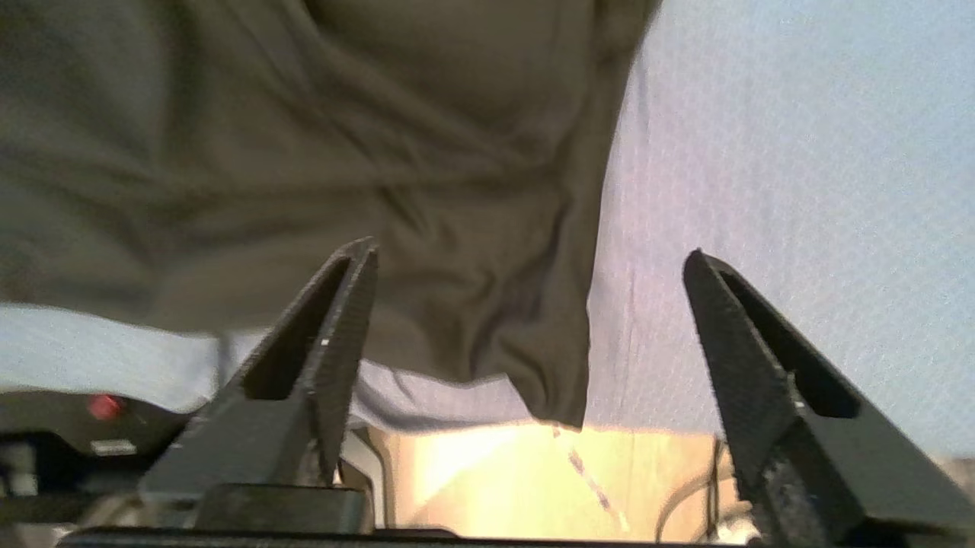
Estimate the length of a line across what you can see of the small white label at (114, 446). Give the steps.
Real size ≈ 4.7 cm
Endpoints: (92, 448), (135, 446)
Size in pixels = √((135 - 92)² + (448 - 446)²) = 43 px
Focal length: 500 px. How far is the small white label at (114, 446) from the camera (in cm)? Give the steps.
Depth = focal length · real size / size in pixels = 500 · 4.7 / 43 = 54.7 cm
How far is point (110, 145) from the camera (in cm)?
21.4
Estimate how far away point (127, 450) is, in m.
0.555
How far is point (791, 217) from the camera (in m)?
0.242
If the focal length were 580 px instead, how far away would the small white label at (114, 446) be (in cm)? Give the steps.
Depth = focal length · real size / size in pixels = 580 · 4.7 / 43 = 63.4 cm
